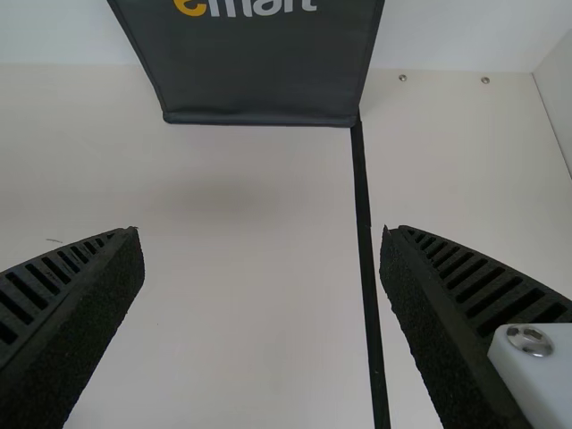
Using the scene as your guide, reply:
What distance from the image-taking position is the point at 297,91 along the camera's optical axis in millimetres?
492

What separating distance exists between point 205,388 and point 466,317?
0.38 metres

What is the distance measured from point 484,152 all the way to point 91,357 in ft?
1.89

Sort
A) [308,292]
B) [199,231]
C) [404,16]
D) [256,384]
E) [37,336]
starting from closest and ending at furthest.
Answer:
[37,336], [256,384], [308,292], [199,231], [404,16]

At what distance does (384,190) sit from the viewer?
19.51 inches

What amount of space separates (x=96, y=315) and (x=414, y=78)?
0.62 meters

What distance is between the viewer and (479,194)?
0.49 metres

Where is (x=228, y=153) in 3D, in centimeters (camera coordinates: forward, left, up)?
(51.9, 8.6, 9.0)

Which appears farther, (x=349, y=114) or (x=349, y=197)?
(x=349, y=114)

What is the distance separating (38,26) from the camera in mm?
533

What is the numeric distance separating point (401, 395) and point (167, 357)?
26.8 centimetres

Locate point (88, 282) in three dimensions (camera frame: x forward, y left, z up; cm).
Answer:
(8.4, 4.8, -1.7)

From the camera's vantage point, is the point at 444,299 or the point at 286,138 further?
the point at 286,138

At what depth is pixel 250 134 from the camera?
53.4 centimetres

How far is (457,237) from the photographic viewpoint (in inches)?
18.38

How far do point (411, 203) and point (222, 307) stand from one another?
0.29 m

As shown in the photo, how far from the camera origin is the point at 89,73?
0.58 meters

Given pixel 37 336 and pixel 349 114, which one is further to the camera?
pixel 349 114

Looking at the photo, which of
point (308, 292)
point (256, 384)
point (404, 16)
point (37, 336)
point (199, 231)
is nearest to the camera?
point (37, 336)

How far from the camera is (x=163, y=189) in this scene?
493 millimetres

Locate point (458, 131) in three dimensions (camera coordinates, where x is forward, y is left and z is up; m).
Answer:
(0.541, -0.266, 0.128)

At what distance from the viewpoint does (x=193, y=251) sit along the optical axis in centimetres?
45.5

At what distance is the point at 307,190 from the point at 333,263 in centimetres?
11.0
